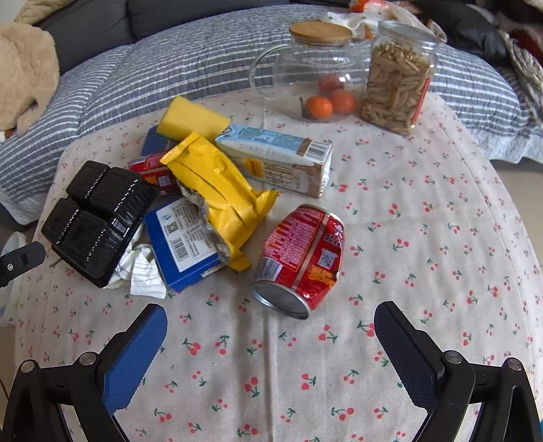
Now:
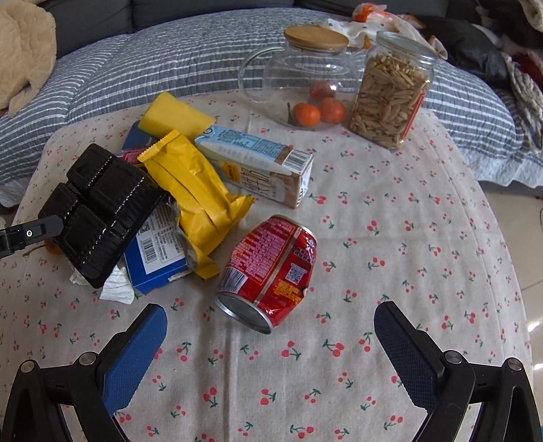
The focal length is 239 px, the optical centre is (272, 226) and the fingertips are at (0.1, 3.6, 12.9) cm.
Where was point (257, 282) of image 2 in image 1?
[291, 269]
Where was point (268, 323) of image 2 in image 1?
[306, 308]
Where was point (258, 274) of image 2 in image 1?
[292, 261]
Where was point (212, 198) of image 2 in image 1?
[238, 194]
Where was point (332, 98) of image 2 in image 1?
[341, 89]
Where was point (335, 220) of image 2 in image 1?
[358, 206]
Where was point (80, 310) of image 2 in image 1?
[113, 315]
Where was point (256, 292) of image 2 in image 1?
[292, 278]
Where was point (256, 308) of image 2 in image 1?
[294, 293]
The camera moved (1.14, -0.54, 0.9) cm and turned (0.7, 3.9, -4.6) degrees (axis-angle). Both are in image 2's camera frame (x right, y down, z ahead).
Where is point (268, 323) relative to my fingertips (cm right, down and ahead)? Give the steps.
In image 1: (306, 308)
Lens distortion: too large to triangulate
Estimated depth ≈ 16.3 cm
Right of the camera ≈ -0.3 cm
Down from the camera ≈ 7.0 cm
Offset = (right, down, depth) - fingertips = (-0.3, 7.0, 16.3) - (0.1, 3.6, 12.9) = (-0.4, 3.4, 3.4) cm
Between the fingers? no
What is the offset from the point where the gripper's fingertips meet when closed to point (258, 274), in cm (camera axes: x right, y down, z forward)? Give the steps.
In image 1: (292, 261)
Lens distortion: small
Corrected for the turn = (292, 261) rotated by (-0.7, -3.9, 4.6) degrees = (273, 265)
Shift in x = 273 - 258 = 15 px
Pixels from centre = 273 - 272 = 1 px
Depth = (focal length · move right - pixels from centre · move ahead) / shift = (239 · 1.14 - 1 · 0.9) / 15 = (272.46 - 0.9) / 15 = 271.56 / 15 = 18.1 cm
Right of the camera = (x - centre x) · depth / focal length = (258 - 272) · 18.1 / 239 = -1.1 cm
Down from the camera = (y - centre y) · depth / focal length = (274 - 226) · 18.1 / 239 = 3.6 cm
Offset = (right, down, depth) - fingertips = (-1.1, 3.6, 18.1) - (0.1, 3.6, 12.9) = (-1.2, 0.0, 5.2) cm
Between the fingers? no
